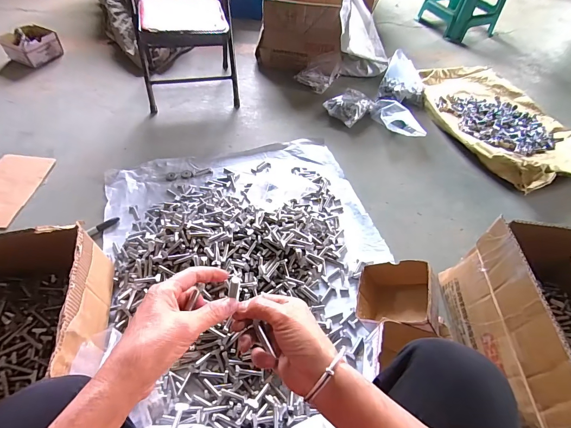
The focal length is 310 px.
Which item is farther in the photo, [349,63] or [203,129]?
[349,63]

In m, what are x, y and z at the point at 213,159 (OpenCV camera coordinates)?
(-0.231, -0.173, 0.996)

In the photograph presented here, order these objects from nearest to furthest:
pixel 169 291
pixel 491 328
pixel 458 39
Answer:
pixel 169 291
pixel 491 328
pixel 458 39

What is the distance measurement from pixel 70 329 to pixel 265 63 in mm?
1270

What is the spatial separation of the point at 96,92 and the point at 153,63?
26.0cm

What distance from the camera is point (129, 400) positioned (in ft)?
0.756

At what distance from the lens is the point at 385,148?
3.614 ft

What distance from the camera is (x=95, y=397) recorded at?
0.216 metres

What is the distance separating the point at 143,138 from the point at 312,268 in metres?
0.728

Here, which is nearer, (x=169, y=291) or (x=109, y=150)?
(x=169, y=291)

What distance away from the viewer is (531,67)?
157.2 cm

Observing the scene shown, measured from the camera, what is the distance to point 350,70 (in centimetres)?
139.0

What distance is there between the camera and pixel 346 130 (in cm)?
114.2

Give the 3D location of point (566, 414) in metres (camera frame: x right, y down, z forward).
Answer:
(0.382, 0.272, 0.421)

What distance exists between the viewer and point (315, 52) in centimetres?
130.9

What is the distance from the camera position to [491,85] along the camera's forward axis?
4.543 feet

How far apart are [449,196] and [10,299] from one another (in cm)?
117.0

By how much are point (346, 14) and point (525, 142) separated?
815mm

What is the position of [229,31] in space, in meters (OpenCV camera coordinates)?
(-0.187, -0.606, 1.032)

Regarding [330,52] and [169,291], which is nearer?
[169,291]

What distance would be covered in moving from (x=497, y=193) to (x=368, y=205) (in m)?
0.451

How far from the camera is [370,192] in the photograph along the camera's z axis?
0.952 metres

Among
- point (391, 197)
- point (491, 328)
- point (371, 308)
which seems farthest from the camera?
point (391, 197)
